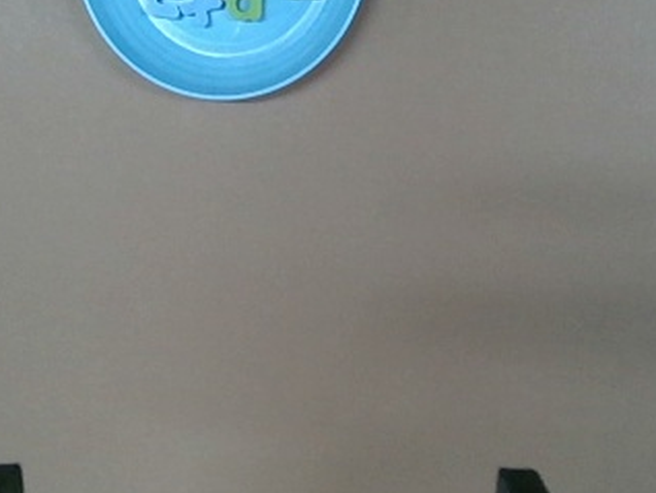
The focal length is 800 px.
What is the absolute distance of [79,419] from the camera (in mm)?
624

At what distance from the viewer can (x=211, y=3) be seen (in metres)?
0.552

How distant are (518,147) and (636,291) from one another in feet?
0.462

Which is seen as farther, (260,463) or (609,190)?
(260,463)

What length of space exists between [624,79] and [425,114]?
0.142 m

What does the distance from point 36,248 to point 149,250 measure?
0.086 metres

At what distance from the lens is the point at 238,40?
0.557 metres

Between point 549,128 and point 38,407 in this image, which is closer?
point 549,128

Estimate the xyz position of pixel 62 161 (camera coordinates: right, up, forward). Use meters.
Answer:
(-0.196, 0.063, 0.583)

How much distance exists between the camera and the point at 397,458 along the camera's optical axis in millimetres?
628

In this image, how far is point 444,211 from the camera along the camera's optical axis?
0.588m

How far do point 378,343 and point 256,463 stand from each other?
136 mm

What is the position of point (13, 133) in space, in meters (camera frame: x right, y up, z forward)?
(-0.232, 0.084, 0.579)

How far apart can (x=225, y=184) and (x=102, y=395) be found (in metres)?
0.192

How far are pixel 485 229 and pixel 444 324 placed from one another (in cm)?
7.8

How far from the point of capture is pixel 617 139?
0.576m

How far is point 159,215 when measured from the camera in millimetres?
590

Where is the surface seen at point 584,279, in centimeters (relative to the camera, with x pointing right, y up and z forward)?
(19.0, -2.4, 59.7)

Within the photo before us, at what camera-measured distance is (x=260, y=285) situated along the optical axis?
0.601 metres

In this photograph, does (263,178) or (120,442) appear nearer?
(263,178)

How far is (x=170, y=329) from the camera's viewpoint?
608 mm
